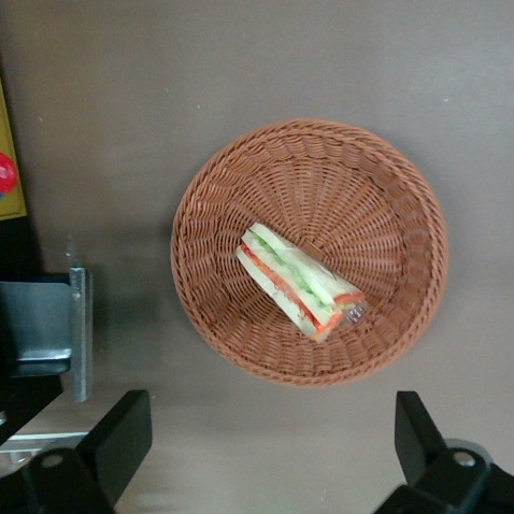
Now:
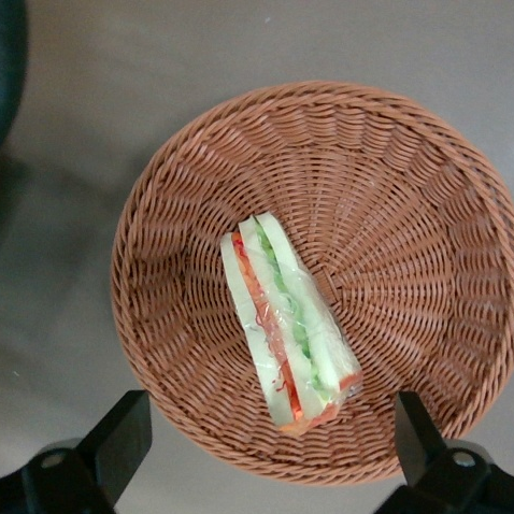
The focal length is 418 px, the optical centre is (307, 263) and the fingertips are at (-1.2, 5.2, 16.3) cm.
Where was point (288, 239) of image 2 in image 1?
[275, 233]
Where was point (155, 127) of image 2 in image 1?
[164, 203]
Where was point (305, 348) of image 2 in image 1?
[307, 289]
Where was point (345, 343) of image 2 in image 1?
[338, 278]
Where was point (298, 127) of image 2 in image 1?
[247, 163]
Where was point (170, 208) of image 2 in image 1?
[197, 248]
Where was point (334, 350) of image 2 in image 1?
[325, 283]
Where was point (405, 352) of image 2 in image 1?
[384, 268]
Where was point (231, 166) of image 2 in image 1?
[220, 205]
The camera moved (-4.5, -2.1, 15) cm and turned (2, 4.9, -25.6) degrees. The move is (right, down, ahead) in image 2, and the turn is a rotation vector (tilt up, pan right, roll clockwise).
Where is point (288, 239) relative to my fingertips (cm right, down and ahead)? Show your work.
Same point in image 1: (275, 233)
Lens distortion: small
Corrected for the turn = (275, 233) rotated by (-2, -4.9, 25.6) degrees = (253, 228)
Disparity in x = 253 − 288 = -35 px
Pixels from centre = 253 − 307 = -54 px
Depth = (focal length × move right − pixels from centre × move ahead) / disparity = (418 × (-4.5) − (-54) × 15) / (-35) = (-1881 − (-810)) / (-35) = -1071 / (-35) = 30.6 cm
Right of the camera = (x − centre x) × depth / focal length = (288 − 307) × 30.6 / 418 = -1.4 cm
Down from the camera = (y − centre y) × depth / focal length = (239 − 263) × 30.6 / 418 = -1.8 cm
From the fingertips = (right, down, depth) − fingertips = (-1.4, -1.8, 30.6) − (-1.2, 5.2, 16.3) = (-0.2, -7.0, 14.3) cm
Between the fingers? no
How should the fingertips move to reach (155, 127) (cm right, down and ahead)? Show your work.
Same point in image 1: (164, 203)
Lens distortion: small
Corrected for the turn = (164, 203) rotated by (-2, -4.9, 25.6) degrees = (163, 151)
Disparity in y = 151 − 127 = 24 px
Pixels from centre = 151 − 263 = -112 px
Depth = (focal length × move down − pixels from centre × move ahead) / disparity = (418 × (-2.1) − (-112) × 15) / 24 = (-877.8 − (-1680)) / 24 = 802.2 / 24 = 33.4 cm
Right of the camera = (x − centre x) × depth / focal length = (155 − 307) × 33.4 / 418 = -12.1 cm
Down from the camera = (y − centre y) × depth / focal length = (127 − 263) × 33.4 / 418 = -10.9 cm
From the fingertips = (right, down, depth) − fingertips = (-12.1, -10.9, 33.4) − (-1.2, 5.2, 16.3) = (-10.9, -16.1, 17.1) cm
Between the fingers? no
